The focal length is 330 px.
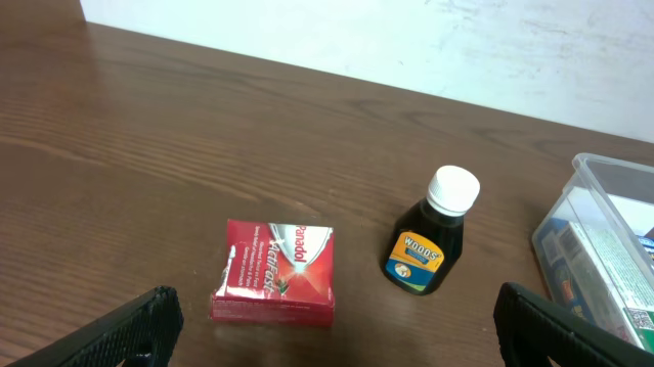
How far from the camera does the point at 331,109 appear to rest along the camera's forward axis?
494mm

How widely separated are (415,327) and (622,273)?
16.0 centimetres

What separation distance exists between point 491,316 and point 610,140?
0.489 metres

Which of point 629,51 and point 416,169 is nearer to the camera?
point 416,169

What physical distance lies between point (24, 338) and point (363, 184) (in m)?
0.304

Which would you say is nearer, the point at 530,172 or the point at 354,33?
the point at 530,172

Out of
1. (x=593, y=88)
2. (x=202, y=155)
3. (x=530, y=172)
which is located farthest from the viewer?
(x=593, y=88)

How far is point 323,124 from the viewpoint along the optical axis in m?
0.461

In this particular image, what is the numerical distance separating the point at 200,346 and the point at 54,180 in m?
0.227

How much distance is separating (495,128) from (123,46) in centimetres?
63.2

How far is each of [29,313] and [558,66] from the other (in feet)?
2.309

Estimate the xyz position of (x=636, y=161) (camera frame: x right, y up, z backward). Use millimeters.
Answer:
(489, 36, -516)

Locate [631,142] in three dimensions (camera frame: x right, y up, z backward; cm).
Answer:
(52.9, 7.1, -56.6)

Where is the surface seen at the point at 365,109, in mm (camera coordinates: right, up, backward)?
(60, 113, -510)

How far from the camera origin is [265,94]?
1.644ft

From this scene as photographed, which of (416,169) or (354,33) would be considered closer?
(416,169)

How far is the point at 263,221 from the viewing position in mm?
315

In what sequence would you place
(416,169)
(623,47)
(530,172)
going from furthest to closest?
(623,47) > (530,172) > (416,169)

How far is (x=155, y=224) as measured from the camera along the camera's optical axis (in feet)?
0.965

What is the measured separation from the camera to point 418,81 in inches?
22.77

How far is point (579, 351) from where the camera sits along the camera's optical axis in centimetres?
6.4

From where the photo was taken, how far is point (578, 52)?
50.8 centimetres

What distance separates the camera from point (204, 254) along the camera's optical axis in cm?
27.9
